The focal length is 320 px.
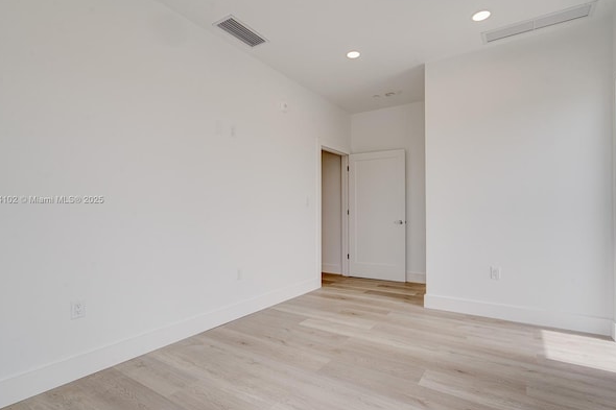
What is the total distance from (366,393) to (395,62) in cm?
335

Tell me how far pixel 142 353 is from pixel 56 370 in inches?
21.8

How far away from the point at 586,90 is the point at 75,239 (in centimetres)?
438

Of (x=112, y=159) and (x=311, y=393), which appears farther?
(x=112, y=159)

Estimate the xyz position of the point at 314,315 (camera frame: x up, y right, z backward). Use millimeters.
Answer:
(-1163, 70, -3431)

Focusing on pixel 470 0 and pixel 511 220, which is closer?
pixel 470 0

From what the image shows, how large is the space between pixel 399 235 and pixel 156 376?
155 inches

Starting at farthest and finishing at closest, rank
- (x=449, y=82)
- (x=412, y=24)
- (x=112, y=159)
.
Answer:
(x=449, y=82) > (x=412, y=24) > (x=112, y=159)

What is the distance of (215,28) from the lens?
297cm

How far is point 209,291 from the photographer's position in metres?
3.04

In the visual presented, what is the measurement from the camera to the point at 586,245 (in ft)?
9.82

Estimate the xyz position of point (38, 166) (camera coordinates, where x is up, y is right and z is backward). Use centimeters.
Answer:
(24, -164, -194)

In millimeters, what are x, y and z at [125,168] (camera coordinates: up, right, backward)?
(274, -1361, -2396)

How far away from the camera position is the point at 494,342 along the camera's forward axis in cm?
271

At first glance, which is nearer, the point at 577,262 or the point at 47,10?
the point at 47,10

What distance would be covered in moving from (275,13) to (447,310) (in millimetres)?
3444

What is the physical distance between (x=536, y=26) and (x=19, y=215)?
4301 millimetres

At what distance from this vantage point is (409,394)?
6.29 feet

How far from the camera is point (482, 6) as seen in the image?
8.83 feet

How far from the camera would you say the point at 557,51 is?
3.12m

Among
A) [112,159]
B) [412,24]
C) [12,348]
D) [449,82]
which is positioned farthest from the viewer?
[449,82]

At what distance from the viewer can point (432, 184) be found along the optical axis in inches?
147

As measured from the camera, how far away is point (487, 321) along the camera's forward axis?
325cm
